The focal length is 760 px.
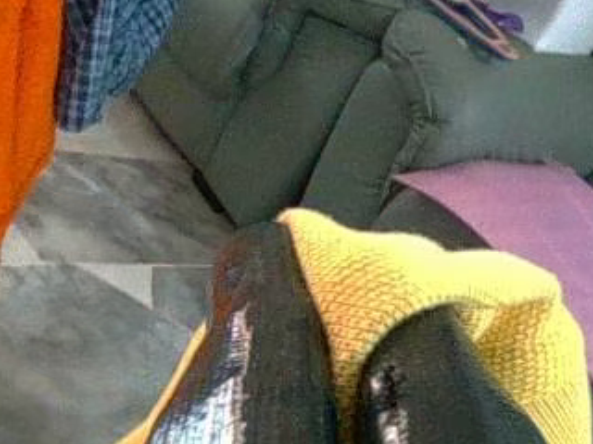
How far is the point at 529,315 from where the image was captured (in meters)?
0.094

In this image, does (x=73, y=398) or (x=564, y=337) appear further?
(x=73, y=398)

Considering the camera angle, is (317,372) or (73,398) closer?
(317,372)

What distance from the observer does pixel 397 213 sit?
42.62 inches

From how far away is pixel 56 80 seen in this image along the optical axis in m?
0.701

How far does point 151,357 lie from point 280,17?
61.7 centimetres

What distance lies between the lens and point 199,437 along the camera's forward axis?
0.061 meters

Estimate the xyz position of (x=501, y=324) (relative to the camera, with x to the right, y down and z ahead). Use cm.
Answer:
(2.5, 1.3, 9.3)

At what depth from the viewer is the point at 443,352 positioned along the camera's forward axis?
0.067 metres

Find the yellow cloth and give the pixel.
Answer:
(484, 354)

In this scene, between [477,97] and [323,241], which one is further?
[477,97]

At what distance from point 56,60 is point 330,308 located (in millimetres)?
639

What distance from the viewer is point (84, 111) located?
71.4 cm

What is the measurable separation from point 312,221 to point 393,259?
0.041 ft

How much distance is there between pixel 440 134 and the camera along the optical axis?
3.531 ft

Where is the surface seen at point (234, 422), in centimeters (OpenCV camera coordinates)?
(-0.5, 1.7, 6.1)

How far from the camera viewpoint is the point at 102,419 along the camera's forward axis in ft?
3.359
